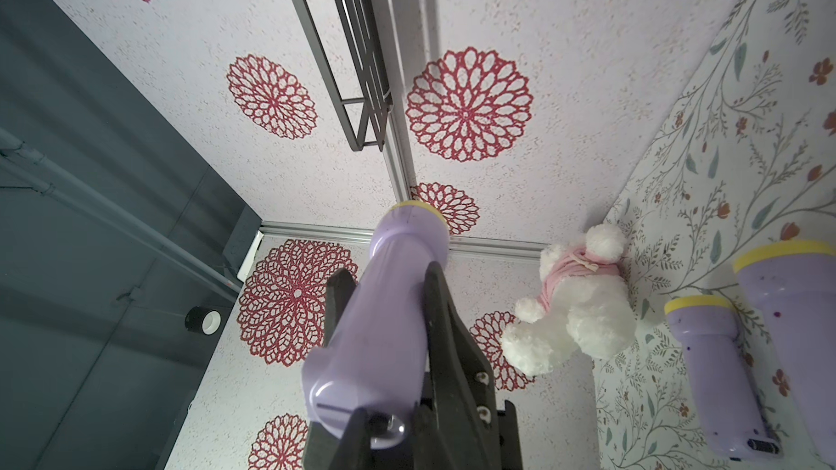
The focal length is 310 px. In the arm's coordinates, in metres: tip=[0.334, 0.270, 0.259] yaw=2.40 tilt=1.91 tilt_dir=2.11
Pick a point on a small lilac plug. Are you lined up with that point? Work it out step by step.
Small lilac plug: pixel (391, 430)
Spot straight below the gripper: (394, 427)
Gap right in the image: about -0.004 m
Gap up in the image: about -0.003 m
Image right, in the arm's axes = (cos(yaw), sin(yaw)) = (cos(2.40), sin(2.40)) = (-0.737, 0.675)
Image up, in the arm's axes = (-sin(yaw), cos(yaw)) = (-0.675, -0.737)
Move = gap right * image right + gap up * image up = -0.004 * (-0.737, 0.675) + (-0.003) * (-0.675, -0.737) = (0.005, 0.000) m
Target = tip + move = (0.334, 0.270) + (0.005, 0.000) = (0.339, 0.270) m
Length of the move = sqrt(0.005^2 + 0.000^2) = 0.005 m
Lined up (within 0.02 m)? 0.005 < 0.02, so yes
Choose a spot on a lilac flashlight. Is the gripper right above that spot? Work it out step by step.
Lilac flashlight: pixel (383, 315)
Spot straight below the gripper: (394, 427)
Gap right in the image: about 0.017 m (measured parallel to the ground, though from here the point appears left of the landing spot)
Gap up in the image: about -0.026 m (measured parallel to the ground, though from here the point appears above the landing spot)
Image right, in the arm's axes = (cos(yaw), sin(yaw)) = (cos(2.40), sin(2.40)) = (-0.737, 0.675)
Image up, in the arm's axes = (-sin(yaw), cos(yaw)) = (-0.675, -0.737)
Move = gap right * image right + gap up * image up = 0.017 * (-0.737, 0.675) + (-0.026) * (-0.675, -0.737) = (0.005, 0.031) m
Target = tip + move = (0.334, 0.270) + (0.005, 0.031) = (0.339, 0.301) m
Length of the move = sqrt(0.005^2 + 0.031^2) = 0.031 m
Lined up (within 0.02 m)? 0.031 >= 0.02, so no
